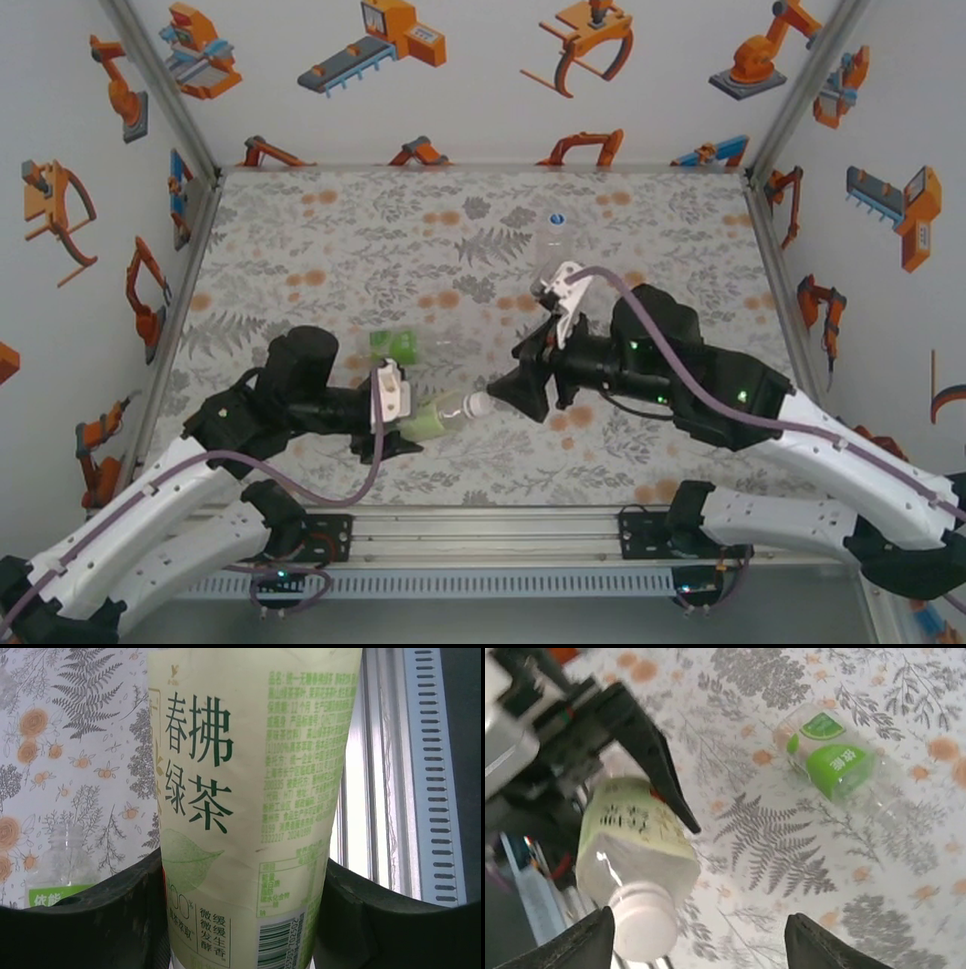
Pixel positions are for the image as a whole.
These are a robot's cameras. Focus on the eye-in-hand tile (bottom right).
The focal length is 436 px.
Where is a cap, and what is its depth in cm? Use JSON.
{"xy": [645, 921], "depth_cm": 18.3}
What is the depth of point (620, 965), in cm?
48.1
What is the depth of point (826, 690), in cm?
53.6
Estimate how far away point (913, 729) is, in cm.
48.9
